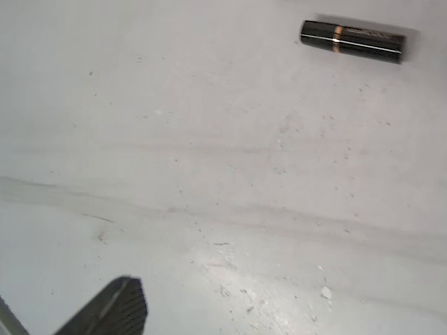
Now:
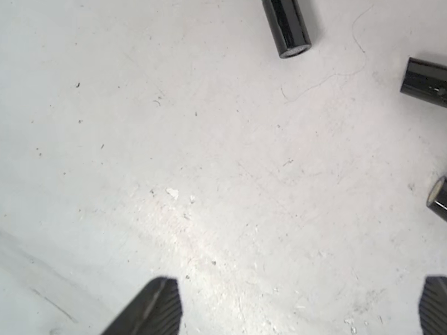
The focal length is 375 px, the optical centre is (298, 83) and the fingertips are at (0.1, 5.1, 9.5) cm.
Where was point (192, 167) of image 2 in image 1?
[166, 91]
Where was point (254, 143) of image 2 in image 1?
[200, 59]
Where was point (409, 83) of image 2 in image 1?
out of view
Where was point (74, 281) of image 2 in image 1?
[108, 196]
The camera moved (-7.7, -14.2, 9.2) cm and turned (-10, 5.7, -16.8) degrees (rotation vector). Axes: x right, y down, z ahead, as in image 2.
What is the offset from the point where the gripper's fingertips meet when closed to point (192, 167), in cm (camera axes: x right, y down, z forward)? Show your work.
Same point in image 1: (166, 91)
Lens distortion: small
Without the rotation = (166, 91) rotated by (10, -5.7, 16.8) degrees = (133, -22)
Parallax in y = -22 - 167 = -189 px
Pixels from centre = -22 - 83 = -105 px
Depth = (focal length · move down - pixels from centre · move ahead) / parallax = (375 · (-14.2) - (-105) · 9.2) / (-189) = (-5325 - (-966)) / (-189) = -4359 / (-189) = 23.1 cm
Right of the camera ≈ -6.5 cm
Down from the camera ≈ 4.8 cm
From the fingertips = (right, down, depth) - fingertips = (-6.5, 4.8, 23.1) - (0.1, 5.1, 9.5) = (-6.6, -0.3, 13.6) cm
Is that point where the fingertips would close? no
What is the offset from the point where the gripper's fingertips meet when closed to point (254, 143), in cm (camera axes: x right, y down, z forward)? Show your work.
Same point in image 1: (200, 59)
Lens distortion: small
Without the rotation = (200, 59) rotated by (10, -5.7, 16.8) degrees = (177, -44)
Parallax in y = -44 - 143 = -187 px
Pixels from centre = -44 - 83 = -127 px
Depth = (focal length · move down - pixels from centre · move ahead) / parallax = (375 · (-14.2) - (-127) · 9.2) / (-187) = (-5325 - (-1168.4)) / (-187) = -4156.6 / (-187) = 22.2 cm
Right of the camera ≈ -2.6 cm
Down from the camera ≈ 3.3 cm
From the fingertips = (right, down, depth) - fingertips = (-2.6, 3.3, 22.2) - (0.1, 5.1, 9.5) = (-2.7, -1.8, 12.7) cm
Is that point where the fingertips would close? no
